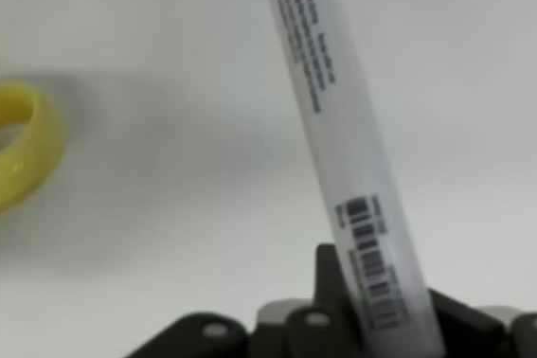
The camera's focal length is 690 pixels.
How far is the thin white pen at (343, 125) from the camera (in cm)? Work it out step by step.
True span: about 1.4 cm
Endpoints: (306, 137), (375, 116)
Span in pixels = sqrt((375 - 306)^2 + (137 - 116)^2) = 72 px
Distance = focal length * true span / span in pixels = 690 * 1.4 / 72 = 13.4 cm
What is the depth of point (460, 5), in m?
0.270
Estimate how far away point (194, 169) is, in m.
0.299
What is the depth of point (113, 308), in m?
0.341
